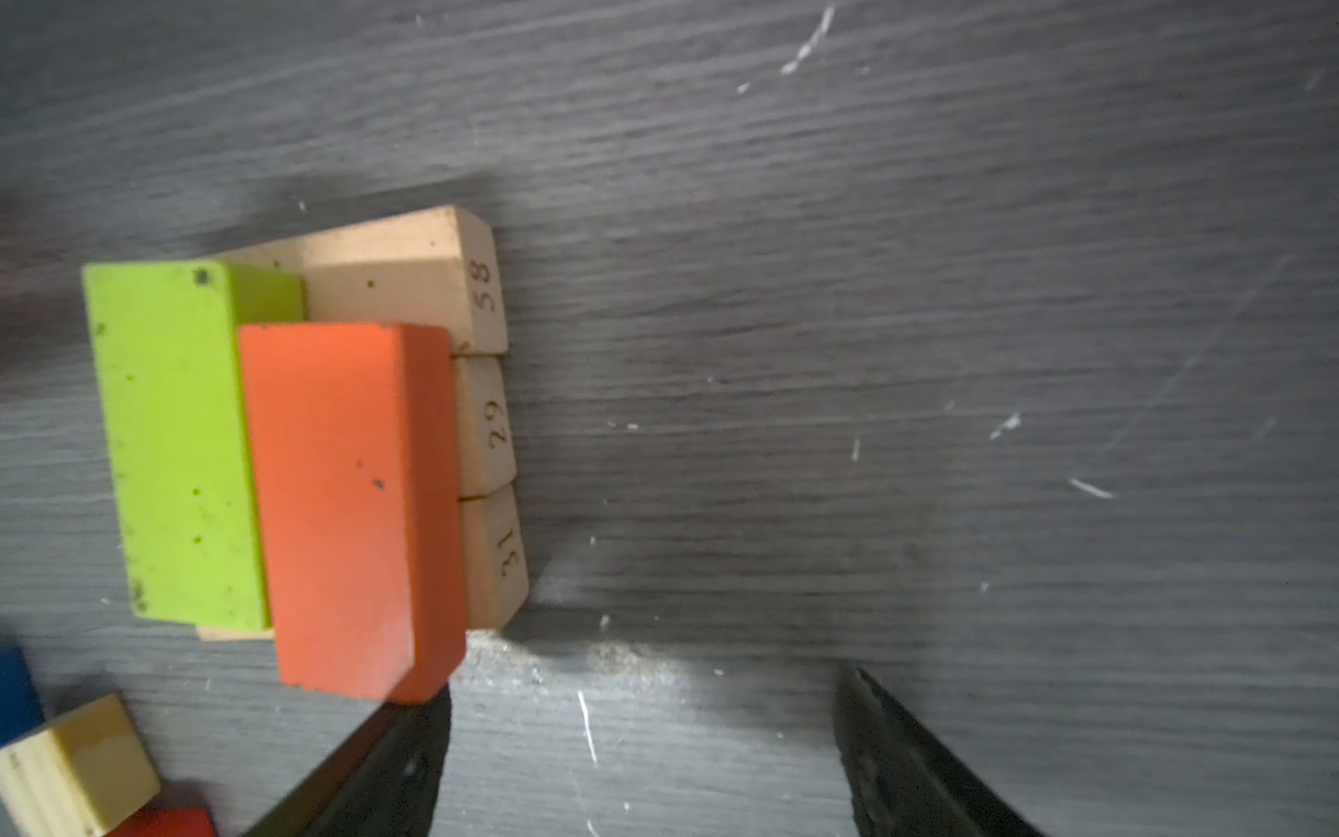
Tell me the distance between the camera and the orange plank. Use a full sentence.
Relative to the camera, the orange plank sits at a depth of 7.6 cm.
how long the orange plank is? Use a full sentence.
The overall length of the orange plank works out to 5.8 cm.
